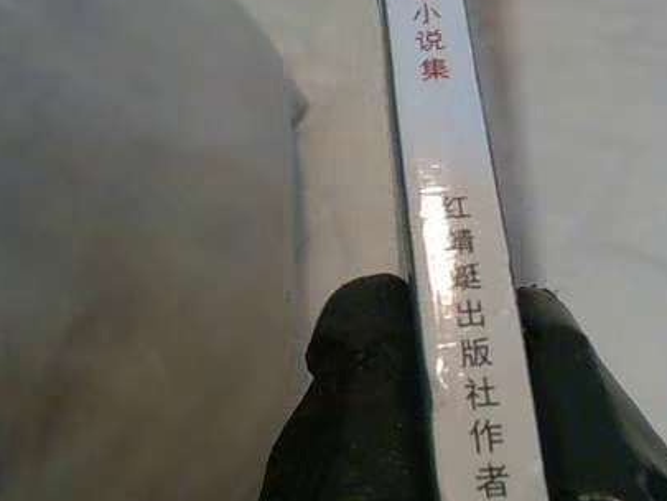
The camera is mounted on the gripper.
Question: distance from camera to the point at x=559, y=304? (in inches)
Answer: 3.2 in

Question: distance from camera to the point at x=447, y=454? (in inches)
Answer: 2.4 in

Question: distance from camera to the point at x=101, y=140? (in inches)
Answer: 9.2 in

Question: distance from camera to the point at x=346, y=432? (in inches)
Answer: 2.5 in

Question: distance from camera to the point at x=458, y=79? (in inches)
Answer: 3.1 in

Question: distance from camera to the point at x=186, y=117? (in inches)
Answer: 10.7 in

